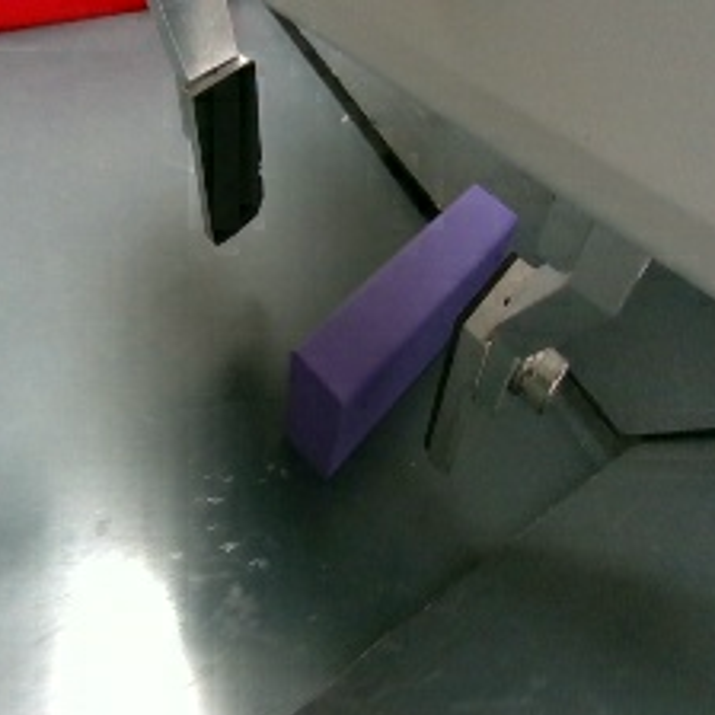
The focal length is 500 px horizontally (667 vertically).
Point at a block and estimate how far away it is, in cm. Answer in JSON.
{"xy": [368, 352], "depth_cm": 14.5}
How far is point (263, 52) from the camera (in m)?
0.279
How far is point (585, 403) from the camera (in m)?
0.184
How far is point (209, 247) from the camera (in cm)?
20.3
